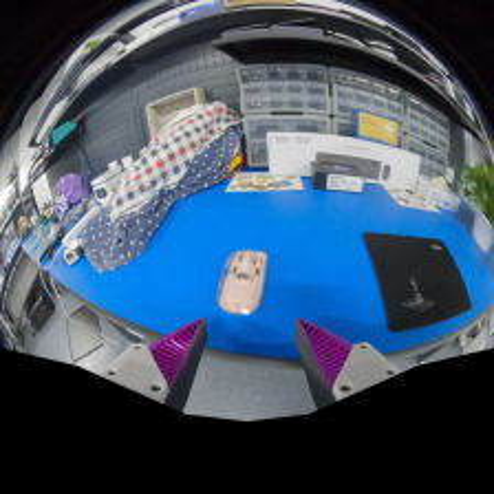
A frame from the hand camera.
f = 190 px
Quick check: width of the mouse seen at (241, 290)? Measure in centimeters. 5.7
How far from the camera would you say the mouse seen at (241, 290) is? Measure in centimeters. 24.2
